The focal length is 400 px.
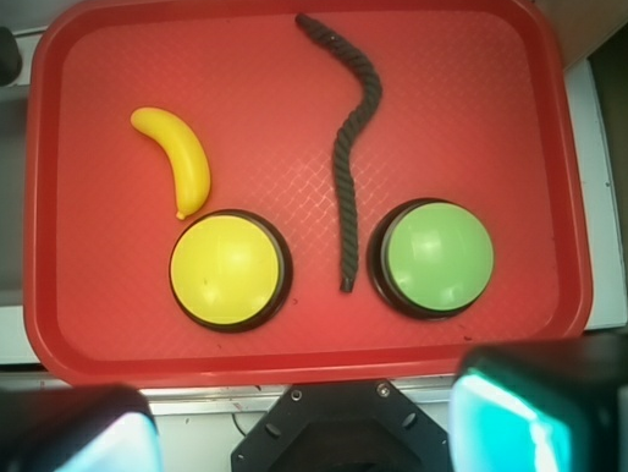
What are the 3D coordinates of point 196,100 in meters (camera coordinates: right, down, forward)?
(-0.090, -0.103, 0.310)

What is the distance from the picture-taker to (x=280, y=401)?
0.28m

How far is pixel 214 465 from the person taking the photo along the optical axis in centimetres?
27.4

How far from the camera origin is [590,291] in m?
0.29

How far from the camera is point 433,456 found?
25.9 cm

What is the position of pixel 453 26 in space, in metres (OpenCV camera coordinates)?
(0.112, -0.168, 0.325)

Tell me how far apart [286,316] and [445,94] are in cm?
20.9

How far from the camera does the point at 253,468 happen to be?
0.844 ft

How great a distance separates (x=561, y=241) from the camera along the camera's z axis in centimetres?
29.8

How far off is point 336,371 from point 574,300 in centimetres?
18.4

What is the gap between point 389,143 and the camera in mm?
310

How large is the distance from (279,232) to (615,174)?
272mm

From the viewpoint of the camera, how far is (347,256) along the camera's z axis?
291 millimetres

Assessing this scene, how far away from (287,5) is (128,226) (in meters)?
0.21

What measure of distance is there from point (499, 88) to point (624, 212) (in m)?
0.14

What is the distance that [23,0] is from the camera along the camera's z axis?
0.984 ft

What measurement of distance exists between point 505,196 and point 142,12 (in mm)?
314

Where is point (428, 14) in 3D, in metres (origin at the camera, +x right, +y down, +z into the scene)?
(0.091, -0.178, 0.325)
